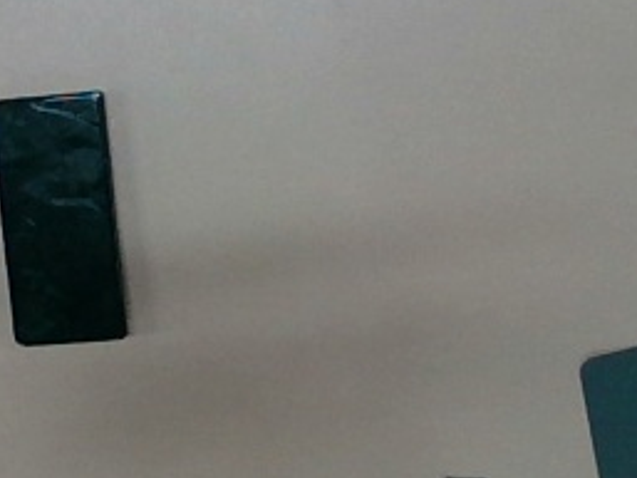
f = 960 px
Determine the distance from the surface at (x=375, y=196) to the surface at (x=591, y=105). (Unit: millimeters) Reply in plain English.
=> About 145 millimeters.
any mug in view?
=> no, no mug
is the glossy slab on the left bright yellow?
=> No, it's black or very dark.
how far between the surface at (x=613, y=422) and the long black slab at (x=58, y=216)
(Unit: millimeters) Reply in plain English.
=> That's roughly 379 millimeters.
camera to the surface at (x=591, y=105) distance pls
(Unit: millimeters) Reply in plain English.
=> I'd estimate 609 millimeters.
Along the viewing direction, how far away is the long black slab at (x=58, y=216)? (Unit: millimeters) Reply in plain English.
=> Depth: 586 millimeters.
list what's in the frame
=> A glossy dark rectangular slab on the left and part of a dark teal rounded-corner object at the lower right, on a plain beige-grey surface.
